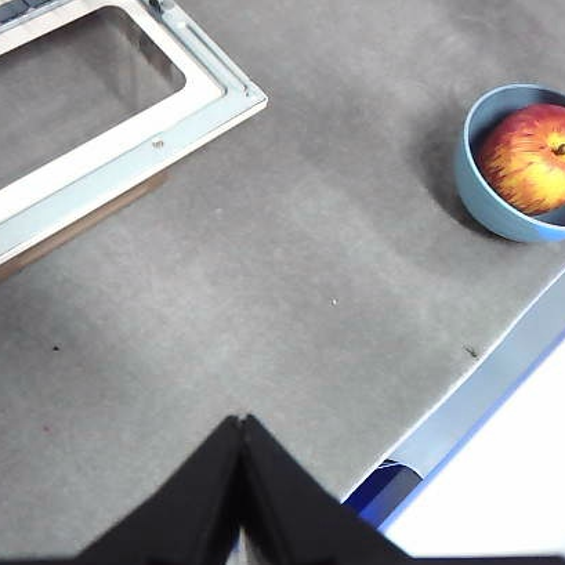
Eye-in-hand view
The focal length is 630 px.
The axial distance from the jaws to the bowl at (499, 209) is 31.2 centimetres.
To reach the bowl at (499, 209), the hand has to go right.
